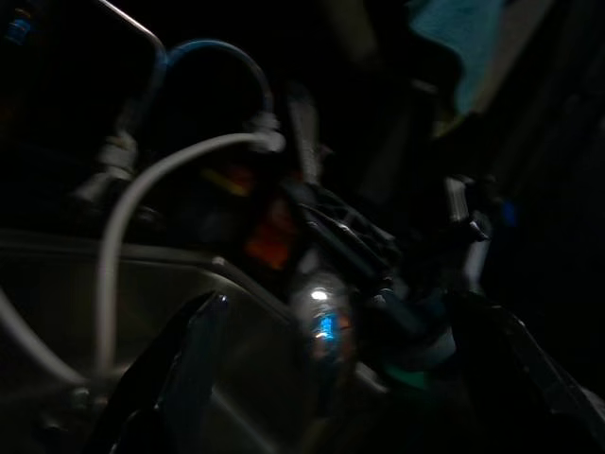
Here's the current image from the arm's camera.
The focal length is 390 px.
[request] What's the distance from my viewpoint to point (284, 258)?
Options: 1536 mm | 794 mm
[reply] 794 mm
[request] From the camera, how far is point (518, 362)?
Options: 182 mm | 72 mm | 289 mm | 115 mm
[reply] 72 mm
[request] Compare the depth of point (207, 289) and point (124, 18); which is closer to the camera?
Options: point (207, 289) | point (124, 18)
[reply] point (124, 18)
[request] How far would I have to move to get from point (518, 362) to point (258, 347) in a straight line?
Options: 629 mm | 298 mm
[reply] 629 mm
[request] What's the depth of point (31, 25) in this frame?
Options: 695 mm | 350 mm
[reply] 350 mm
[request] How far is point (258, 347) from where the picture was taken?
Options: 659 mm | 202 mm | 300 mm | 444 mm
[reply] 659 mm
